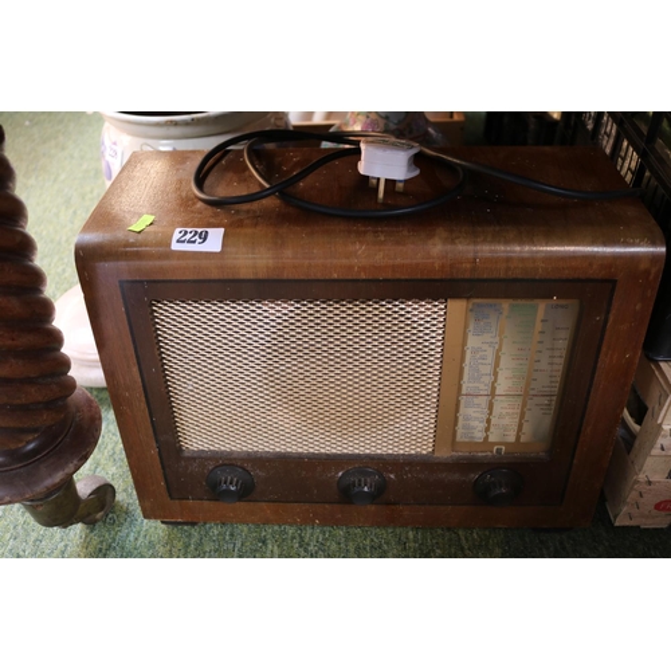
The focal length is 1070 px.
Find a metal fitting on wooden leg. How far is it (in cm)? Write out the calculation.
Position in the image: (74, 503)
Endpoints: (31, 514), (114, 491)
Apparent size = sqrt((114 - 31)**2 + (514 - 491)**2) = 86 px
Physical size ~ 8.2 cm
Distance from the camera = focal length * physical size / apparent size = 1070 * 8.2 / 86 = 102.0 cm
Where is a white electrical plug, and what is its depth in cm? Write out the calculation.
Position in the image: (387, 161)
Endpoints: (358, 164), (419, 149)
Apparent size = sqrt((419 - 358)**2 + (164 - 149)**2) = 63 px
Physical size ~ 4.9 cm
Distance from the camera = focal length * physical size / apparent size = 1070 * 4.9 / 63 = 83.2 cm
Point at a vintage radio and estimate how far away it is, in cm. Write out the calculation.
Position in the image: (371, 340)
Endpoints: (97, 340), (640, 340)
Apparent size = 640 - 97 = 543 px
Physical size ~ 45.3 cm
Distance from the camera = focal length * physical size / apparent size = 1070 * 45.3 / 543 = 89.3 cm
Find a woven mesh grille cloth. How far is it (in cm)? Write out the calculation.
Position in the image: (303, 375)
Endpoints: (164, 369), (438, 380)
Apparent size = sqrt((438 - 164)**2 + (380 - 369)**2) = 274 px
Physical size ~ 23.2 cm
Distance from the camera = focal length * physical size / apparent size = 1070 * 23.2 / 274 = 90.6 cm
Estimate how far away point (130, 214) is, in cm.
86.7
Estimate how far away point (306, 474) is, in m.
0.977
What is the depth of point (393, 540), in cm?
104.9
